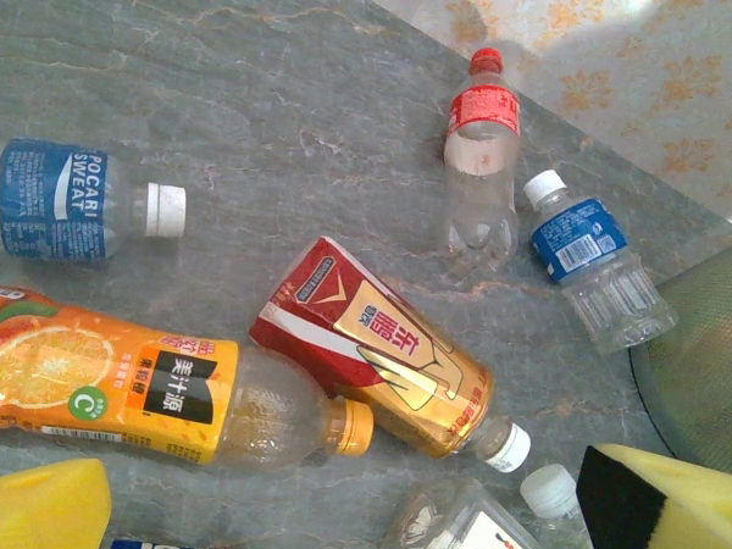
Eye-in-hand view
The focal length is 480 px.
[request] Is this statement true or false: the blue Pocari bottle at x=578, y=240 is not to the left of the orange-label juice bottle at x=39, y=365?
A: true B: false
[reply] A
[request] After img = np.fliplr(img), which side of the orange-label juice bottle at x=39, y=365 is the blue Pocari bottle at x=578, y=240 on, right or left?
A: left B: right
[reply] A
